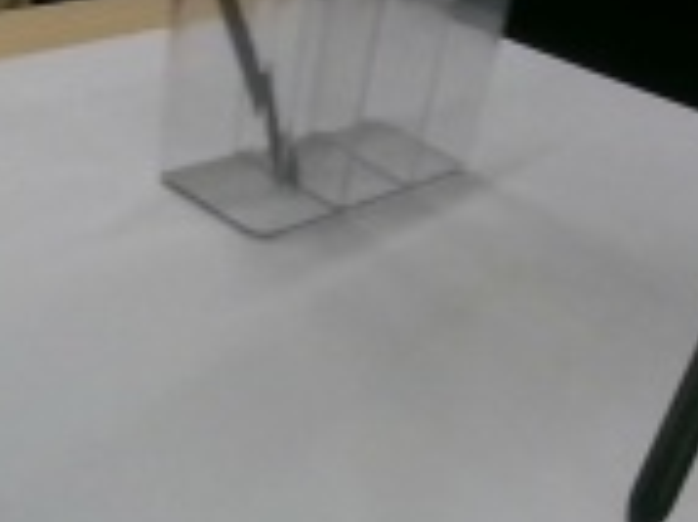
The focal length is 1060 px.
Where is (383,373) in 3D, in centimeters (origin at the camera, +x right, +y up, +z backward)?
(1.0, -3.4, -31.7)

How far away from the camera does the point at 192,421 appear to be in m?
0.281

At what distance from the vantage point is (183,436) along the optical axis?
275 millimetres

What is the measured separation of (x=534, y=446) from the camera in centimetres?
29.9

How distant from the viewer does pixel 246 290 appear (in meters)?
0.346

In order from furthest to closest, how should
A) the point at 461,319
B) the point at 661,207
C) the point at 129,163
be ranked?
the point at 661,207
the point at 129,163
the point at 461,319

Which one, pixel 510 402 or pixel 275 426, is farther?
pixel 510 402

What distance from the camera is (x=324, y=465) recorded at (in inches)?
10.82

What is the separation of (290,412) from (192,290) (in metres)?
0.066

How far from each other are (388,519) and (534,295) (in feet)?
0.446

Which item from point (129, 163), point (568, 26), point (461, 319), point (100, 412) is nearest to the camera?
point (100, 412)

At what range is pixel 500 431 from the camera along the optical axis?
30.1 centimetres

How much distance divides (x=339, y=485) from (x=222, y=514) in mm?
33

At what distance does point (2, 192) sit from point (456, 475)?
195 millimetres

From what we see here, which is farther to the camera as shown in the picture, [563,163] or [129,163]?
[563,163]

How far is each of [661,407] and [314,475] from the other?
120mm

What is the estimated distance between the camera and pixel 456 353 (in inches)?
13.09

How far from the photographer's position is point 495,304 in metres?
0.365

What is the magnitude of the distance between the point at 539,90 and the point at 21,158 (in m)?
0.283

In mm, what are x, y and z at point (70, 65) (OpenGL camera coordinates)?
(-127, 88, -487)

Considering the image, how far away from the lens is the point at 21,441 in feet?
0.862

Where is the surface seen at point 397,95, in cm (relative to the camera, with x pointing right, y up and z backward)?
(1.8, 6.0, -39.5)

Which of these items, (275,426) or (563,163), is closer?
(275,426)
